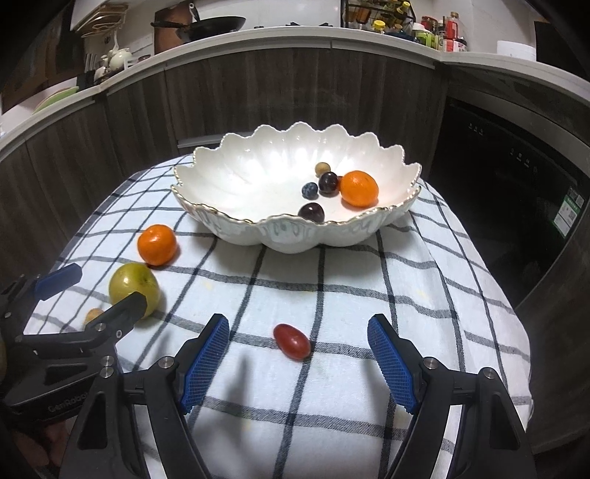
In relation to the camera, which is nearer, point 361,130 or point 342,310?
point 342,310

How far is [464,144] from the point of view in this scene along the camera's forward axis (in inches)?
18.75

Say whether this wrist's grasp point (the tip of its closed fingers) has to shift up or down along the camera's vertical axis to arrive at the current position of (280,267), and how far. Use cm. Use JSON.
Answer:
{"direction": "up", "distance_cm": 2.5}

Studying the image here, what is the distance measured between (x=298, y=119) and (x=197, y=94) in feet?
1.244

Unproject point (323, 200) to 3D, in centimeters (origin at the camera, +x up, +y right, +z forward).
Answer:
(6.5, 3.0, 27.1)

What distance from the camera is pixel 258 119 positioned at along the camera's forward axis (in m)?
0.675

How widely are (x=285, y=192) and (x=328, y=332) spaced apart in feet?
0.636

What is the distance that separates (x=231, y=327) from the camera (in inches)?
6.39

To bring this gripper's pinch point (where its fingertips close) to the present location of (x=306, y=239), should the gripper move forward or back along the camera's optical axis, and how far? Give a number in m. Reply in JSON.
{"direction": "forward", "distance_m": 0.034}

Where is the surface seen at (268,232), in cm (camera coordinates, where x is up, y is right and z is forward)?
(1.5, -2.1, 15.5)

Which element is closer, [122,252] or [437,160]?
[122,252]

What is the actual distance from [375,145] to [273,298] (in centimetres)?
25.9

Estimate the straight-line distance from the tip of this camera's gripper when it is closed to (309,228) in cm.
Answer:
5.8

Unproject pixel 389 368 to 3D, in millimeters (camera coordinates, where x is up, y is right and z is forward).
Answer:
(-49, 40, 85)

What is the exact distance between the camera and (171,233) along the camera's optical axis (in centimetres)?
20.7

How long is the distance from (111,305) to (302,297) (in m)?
0.192

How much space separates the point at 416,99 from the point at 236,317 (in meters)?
0.828

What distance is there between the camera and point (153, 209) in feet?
0.919

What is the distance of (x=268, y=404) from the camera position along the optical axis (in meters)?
0.120

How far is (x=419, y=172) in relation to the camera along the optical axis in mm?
207

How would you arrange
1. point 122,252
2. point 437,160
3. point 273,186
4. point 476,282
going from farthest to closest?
point 437,160, point 273,186, point 122,252, point 476,282

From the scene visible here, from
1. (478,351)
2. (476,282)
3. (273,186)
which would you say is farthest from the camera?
(273,186)

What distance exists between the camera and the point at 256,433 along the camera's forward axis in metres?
0.105

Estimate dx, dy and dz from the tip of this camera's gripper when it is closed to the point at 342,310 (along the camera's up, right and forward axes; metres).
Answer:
(-0.007, 0.033, 0.043)

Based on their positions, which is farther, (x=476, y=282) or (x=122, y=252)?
(x=122, y=252)

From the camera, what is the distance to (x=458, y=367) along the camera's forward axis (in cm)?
11.8

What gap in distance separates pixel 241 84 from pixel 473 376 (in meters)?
0.846
